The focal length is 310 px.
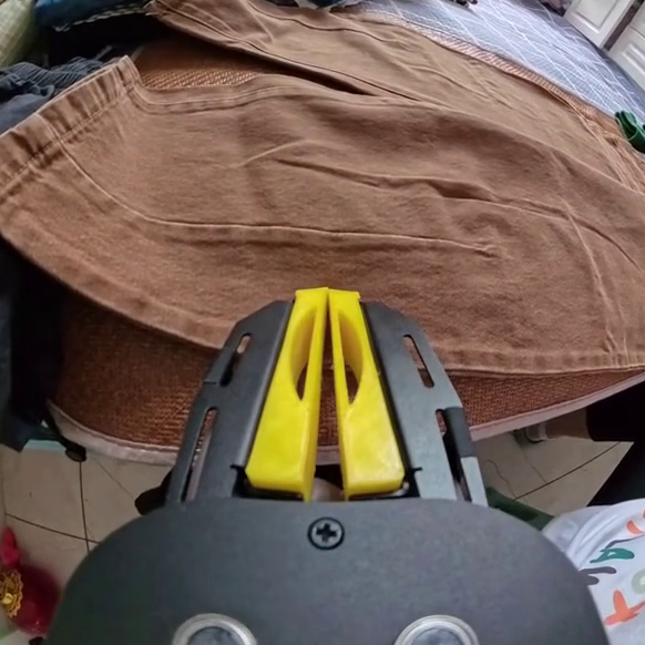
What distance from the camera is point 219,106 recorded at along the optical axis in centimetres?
33.5

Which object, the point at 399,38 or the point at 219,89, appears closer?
the point at 219,89

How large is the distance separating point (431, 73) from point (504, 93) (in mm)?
249

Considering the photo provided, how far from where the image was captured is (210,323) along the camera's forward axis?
0.245 meters

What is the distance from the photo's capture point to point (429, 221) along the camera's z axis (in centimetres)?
31.8

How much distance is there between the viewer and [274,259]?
278mm

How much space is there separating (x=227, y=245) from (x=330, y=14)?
719 mm

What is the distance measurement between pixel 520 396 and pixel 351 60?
616 millimetres

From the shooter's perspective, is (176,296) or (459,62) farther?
(459,62)

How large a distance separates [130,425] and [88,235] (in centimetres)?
16.8

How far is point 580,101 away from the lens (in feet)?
2.441

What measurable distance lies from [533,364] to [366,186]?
0.892 ft

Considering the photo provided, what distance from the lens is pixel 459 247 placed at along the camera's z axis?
317 mm

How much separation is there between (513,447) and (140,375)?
1362 mm

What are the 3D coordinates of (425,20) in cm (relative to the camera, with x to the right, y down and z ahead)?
(31.7, -92.3, 64.3)

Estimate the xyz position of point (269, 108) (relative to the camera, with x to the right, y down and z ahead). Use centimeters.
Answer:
(-6.9, -27.1, 33.6)

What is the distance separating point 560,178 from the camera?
411mm

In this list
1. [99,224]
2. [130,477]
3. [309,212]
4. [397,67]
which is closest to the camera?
[99,224]

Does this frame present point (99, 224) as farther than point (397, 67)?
No

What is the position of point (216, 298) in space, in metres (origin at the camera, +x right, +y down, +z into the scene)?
(-0.090, -0.019, 0.257)

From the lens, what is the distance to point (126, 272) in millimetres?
224

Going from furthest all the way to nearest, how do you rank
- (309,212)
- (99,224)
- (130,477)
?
1. (130,477)
2. (309,212)
3. (99,224)

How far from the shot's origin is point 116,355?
248mm
